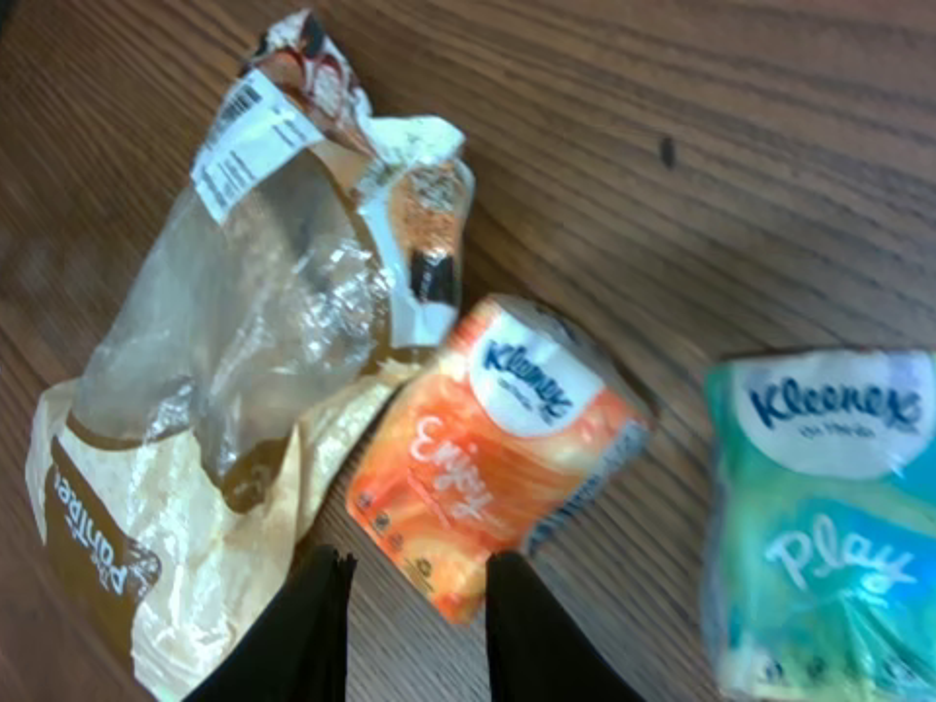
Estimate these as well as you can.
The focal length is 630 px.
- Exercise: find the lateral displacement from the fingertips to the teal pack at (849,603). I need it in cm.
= right by 8.2
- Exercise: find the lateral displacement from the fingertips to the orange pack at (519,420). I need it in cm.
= right by 2.1
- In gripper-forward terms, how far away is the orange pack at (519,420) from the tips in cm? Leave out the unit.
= 6.3
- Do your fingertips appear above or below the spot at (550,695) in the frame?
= above
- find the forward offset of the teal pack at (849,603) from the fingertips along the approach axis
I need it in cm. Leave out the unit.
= 2.1
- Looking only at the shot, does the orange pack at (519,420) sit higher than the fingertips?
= yes
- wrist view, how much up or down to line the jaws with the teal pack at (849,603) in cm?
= down by 2.6
